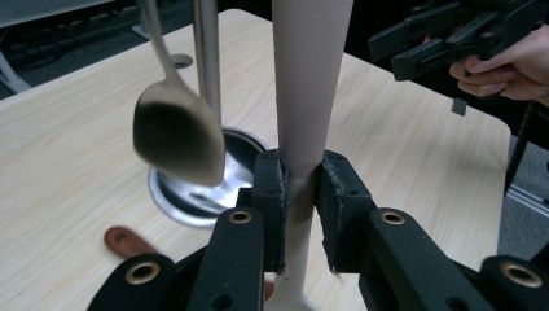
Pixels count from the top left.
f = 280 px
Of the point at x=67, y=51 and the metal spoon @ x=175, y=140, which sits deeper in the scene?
point at x=67, y=51
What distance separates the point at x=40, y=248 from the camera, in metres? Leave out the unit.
0.253
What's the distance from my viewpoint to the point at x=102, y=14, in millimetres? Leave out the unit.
1913
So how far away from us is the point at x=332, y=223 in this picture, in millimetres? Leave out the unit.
81
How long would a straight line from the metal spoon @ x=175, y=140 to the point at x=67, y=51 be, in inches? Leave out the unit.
73.7
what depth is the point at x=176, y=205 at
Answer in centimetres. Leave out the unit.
29.4
